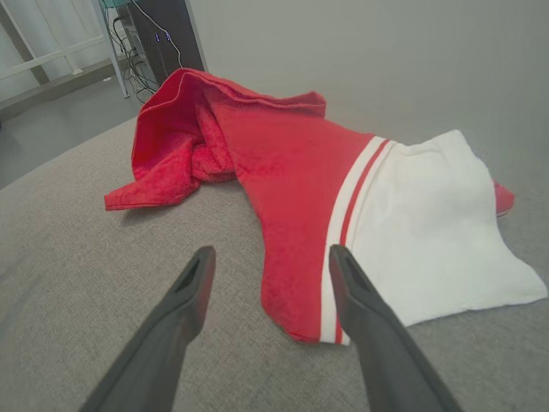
Could you work out the distance between the garment located at (291,165) and pixel (72,36)?
[A] 215 inches [B] 134 inches [C] 83 inches [D] 52 inches

[C] 83 inches

Could you work out the distance between pixel (485,91) and pixel (539,171)?
[A] 38 inches [B] 21 inches [C] 12 inches

[C] 12 inches

Could you work out the distance between pixel (486,255) and pixel (111,347)?
[A] 17 inches [B] 10 inches

[B] 10 inches

Could you work out the distance between pixel (496,364) and pixel (52,290)?
[A] 11 inches [B] 8 inches

[A] 11 inches

From where this photo was taken, how far away is the garment located at (291,165)?
[A] 9 inches [B] 4 inches [C] 18 inches [D] 2 inches

[A] 9 inches

